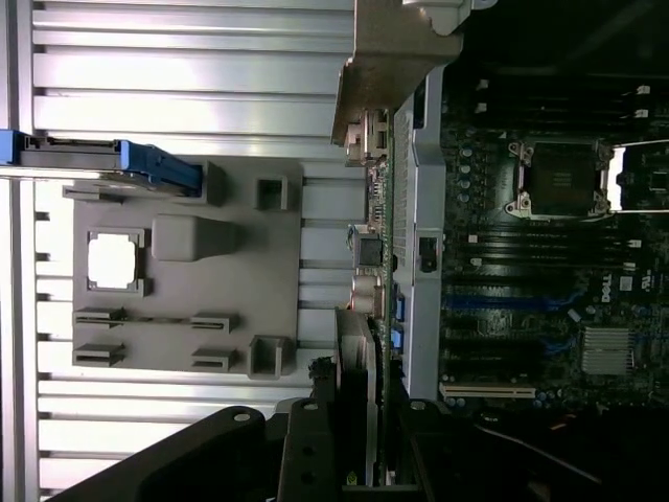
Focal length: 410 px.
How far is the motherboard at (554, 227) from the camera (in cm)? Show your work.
Physical span ≈ 30.9 cm
Edges: (554, 76), (554, 408)
Apparent span = 408 - 76 = 332 px
Distance = focal length * physical span / apparent span = 410 * 30.9 / 332 = 38.2 cm
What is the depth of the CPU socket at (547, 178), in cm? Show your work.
Physical span ≈ 8.5 cm
Edges: (515, 177), (607, 181)
Apparent span = sqrt((607 - 515)^2 + (181 - 177)^2) = 92 px
Distance = focal length * physical span / apparent span = 410 * 8.5 / 92 = 37.9 cm
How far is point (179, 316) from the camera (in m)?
0.398
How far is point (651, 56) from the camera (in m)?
0.329
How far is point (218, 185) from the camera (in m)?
0.382
